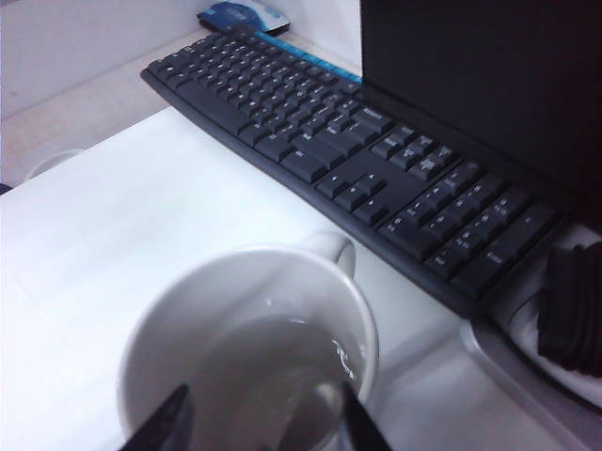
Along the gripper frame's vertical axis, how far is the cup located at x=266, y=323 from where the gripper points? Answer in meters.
In the gripper's frame, the vertical correction needed to align with the cup located at x=266, y=323 is 0.048 meters down.
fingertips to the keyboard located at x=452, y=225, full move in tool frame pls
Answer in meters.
Move 0.098 meters to the right, 0.061 meters down and 0.170 meters forward.
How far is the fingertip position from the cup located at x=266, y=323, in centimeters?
Approximately 8.4 centimeters.
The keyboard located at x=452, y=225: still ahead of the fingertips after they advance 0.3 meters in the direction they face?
nope
